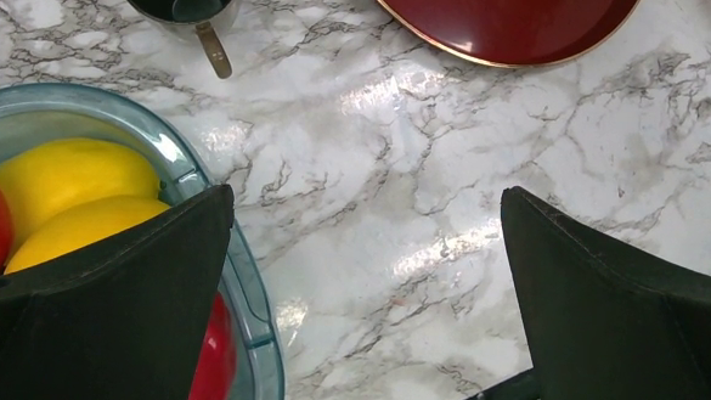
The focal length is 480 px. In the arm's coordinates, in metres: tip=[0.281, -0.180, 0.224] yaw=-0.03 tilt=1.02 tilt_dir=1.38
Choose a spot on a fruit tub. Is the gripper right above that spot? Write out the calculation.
Fruit tub: pixel (44, 112)
Spot straight below the gripper: (305, 195)
Offset right in the picture ~ -0.141 m
Offset up in the picture ~ 0.042 m
Picture right, in the arm's axes = (cos(yaw), sin(yaw)) = (cos(-0.03), sin(-0.03)) = (1.000, -0.030)
Picture up, in the arm's axes = (-sin(yaw), cos(yaw)) = (0.030, 1.000)
Move = offset right * picture right + offset up * picture up = -0.141 * (1.000, -0.030) + 0.042 * (0.030, 1.000) = (-0.140, 0.046) m
Target = tip + move = (0.281, -0.180) + (-0.140, 0.046) = (0.141, -0.134) m
Distance to move = sqrt((-0.140)**2 + 0.046**2) = 0.147 m
Lined up (within 0.02 m)? 0.147 >= 0.02, so no
